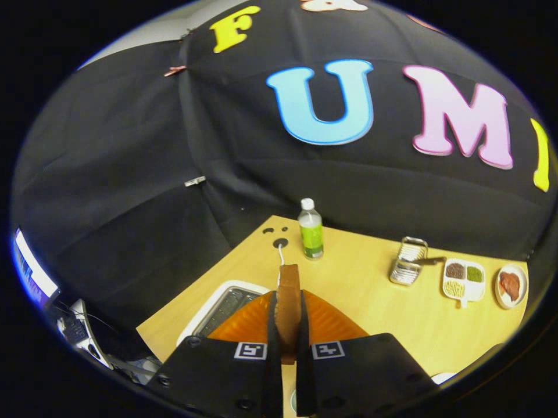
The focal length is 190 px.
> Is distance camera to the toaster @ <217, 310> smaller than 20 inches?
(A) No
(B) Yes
(B) Yes
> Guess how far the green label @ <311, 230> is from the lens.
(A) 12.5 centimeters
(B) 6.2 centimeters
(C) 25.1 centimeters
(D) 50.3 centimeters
(D) 50.3 centimeters
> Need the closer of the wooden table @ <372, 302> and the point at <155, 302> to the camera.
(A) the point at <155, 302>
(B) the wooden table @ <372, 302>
(B) the wooden table @ <372, 302>
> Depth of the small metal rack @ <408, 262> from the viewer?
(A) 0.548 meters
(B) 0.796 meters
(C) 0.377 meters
(C) 0.377 meters
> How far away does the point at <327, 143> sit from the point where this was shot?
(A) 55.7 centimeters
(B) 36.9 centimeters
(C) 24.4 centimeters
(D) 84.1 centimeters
(A) 55.7 centimeters
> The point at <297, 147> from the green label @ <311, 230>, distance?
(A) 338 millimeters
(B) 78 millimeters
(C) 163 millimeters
(A) 338 millimeters
